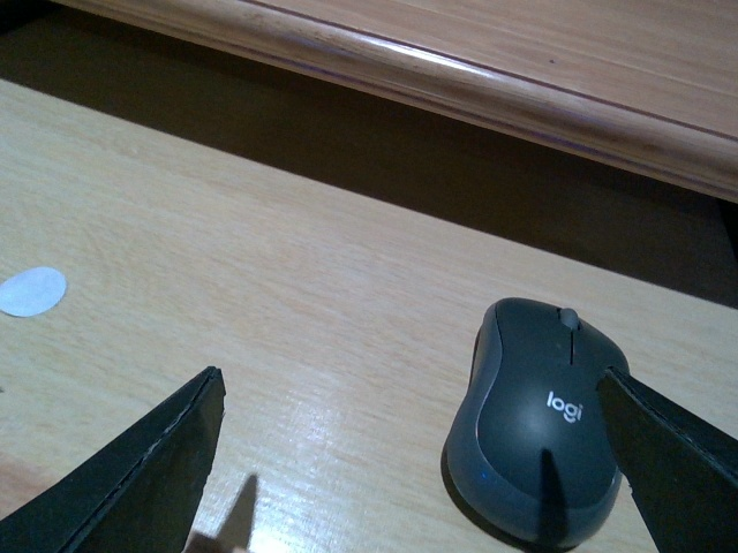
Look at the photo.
<question>Please report how much more distance separates the camera from the light pull-out shelf at pixel (290, 265) than from the mouse at pixel (541, 421). I need it in inches.</question>
<answer>Seen from the camera, the light pull-out shelf at pixel (290, 265) lies further off than the mouse at pixel (541, 421) by about 2.8 in.</answer>
<question>Quick one: depth of the point at (491, 402), in inches?</question>
<answer>The estimated depth of the point at (491, 402) from the camera is 5.9 in.</answer>
<question>Let me know the depth of the point at (213, 283). I need it in inches.</question>
<answer>The estimated depth of the point at (213, 283) from the camera is 7.9 in.</answer>
<question>When you look at this photo, can you tell me which of the two, the point at (649, 444) or the point at (679, 358), is positioned farther away from the camera that took it?</question>
<answer>Of the point at (649, 444) and the point at (679, 358), the more remote from the camera is the point at (679, 358).</answer>
<question>For this image, determine the depth of the point at (720, 144). I need it in inches.</question>
<answer>The distance between the camera and the point at (720, 144) comes out to 6.9 in.</answer>
